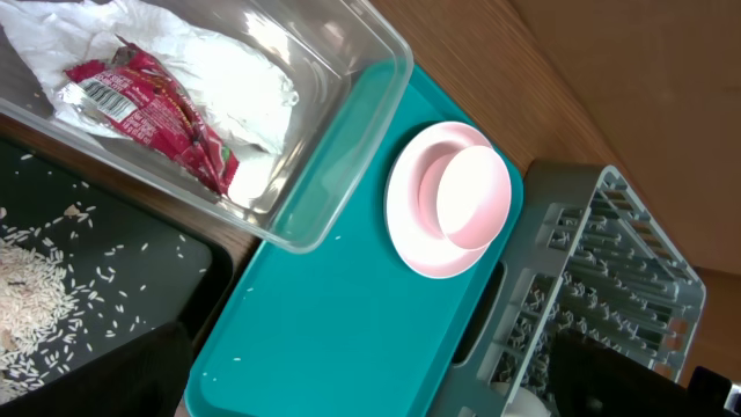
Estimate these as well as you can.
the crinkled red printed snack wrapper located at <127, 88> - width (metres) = 0.051
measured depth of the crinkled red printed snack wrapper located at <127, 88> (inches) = 9.5
